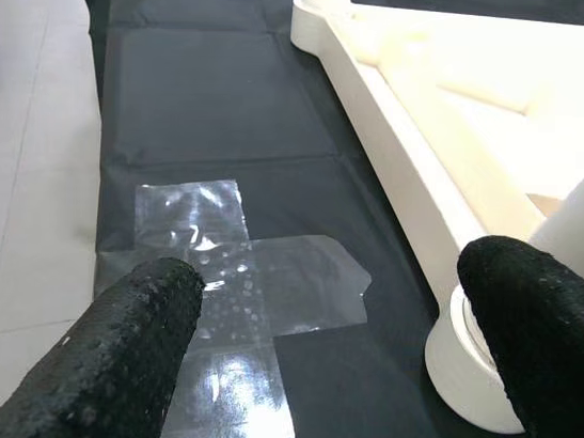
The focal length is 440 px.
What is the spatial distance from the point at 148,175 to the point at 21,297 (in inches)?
34.49

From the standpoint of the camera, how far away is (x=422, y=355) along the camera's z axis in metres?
0.18

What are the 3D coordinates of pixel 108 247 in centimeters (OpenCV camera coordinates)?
(-8.9, 1.4, 21.1)

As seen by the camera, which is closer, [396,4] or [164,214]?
[164,214]

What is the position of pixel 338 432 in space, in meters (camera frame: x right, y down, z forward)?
(0.017, 0.080, 0.160)

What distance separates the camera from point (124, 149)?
26.3 cm

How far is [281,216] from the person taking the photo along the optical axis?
235mm

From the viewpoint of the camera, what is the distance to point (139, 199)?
0.23 meters

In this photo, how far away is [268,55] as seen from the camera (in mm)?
360

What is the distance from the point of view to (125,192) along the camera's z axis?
23.8 cm

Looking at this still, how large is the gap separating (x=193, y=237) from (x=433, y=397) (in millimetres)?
132

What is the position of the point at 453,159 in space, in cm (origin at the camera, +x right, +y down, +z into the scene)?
(9.3, -3.4, 25.1)

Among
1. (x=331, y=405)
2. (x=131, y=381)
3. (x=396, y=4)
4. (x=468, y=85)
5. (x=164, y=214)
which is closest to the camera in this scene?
(x=131, y=381)

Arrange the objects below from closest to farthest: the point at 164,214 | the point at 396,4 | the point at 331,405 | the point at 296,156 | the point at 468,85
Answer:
the point at 331,405, the point at 164,214, the point at 296,156, the point at 468,85, the point at 396,4

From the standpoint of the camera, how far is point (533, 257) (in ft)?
0.27

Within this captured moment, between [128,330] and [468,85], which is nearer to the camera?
[128,330]

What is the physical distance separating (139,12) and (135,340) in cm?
39.8

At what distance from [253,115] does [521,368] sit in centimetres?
25.2

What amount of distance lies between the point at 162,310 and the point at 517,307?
6.5 cm

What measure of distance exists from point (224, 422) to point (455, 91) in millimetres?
327

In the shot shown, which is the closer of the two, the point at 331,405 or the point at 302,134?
the point at 331,405

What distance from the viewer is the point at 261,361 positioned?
177 millimetres

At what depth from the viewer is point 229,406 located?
0.538 ft
